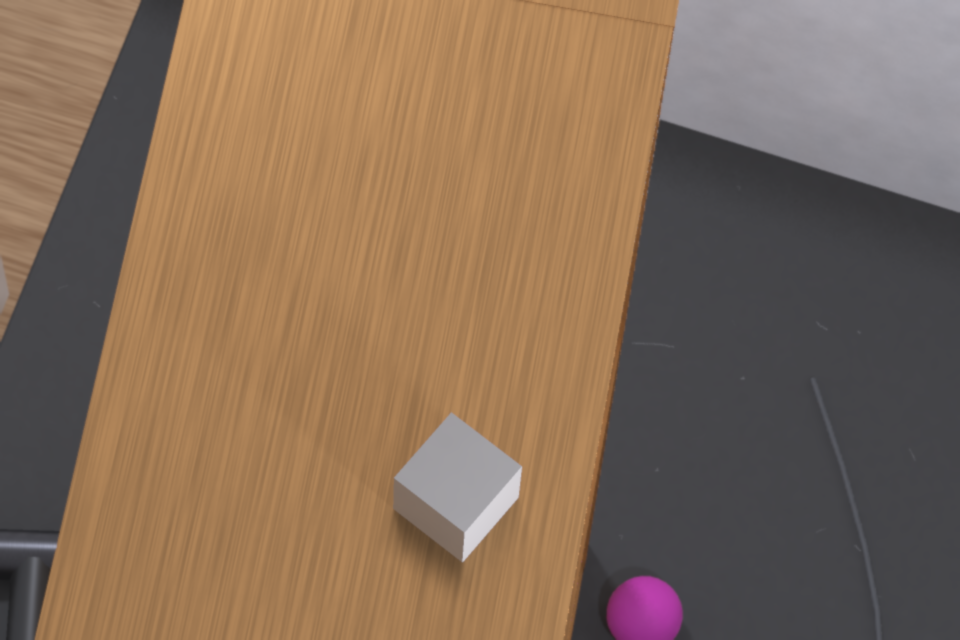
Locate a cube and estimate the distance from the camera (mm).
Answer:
[456,487], 1380 mm

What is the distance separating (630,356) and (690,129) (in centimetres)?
14.2

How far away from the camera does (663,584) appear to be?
6.719ft

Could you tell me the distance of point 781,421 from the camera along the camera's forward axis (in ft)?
6.954

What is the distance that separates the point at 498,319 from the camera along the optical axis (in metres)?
1.440

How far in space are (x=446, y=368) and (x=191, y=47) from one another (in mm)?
162

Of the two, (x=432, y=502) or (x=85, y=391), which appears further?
(x=85, y=391)

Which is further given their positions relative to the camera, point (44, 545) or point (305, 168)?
point (44, 545)

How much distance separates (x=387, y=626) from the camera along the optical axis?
4.573 feet

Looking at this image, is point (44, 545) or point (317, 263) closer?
point (317, 263)

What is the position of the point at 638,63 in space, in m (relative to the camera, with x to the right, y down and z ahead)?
(0.060, -0.097, 1.482)

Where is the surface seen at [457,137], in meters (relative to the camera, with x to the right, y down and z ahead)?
(-0.008, -0.068, 1.468)

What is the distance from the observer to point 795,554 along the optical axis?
2.091 metres

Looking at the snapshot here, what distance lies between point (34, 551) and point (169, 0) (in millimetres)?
344

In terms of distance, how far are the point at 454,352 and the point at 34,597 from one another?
661mm

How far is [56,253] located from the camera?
2.145 metres

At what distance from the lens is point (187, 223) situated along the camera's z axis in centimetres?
145.1

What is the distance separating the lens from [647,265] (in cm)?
215.2
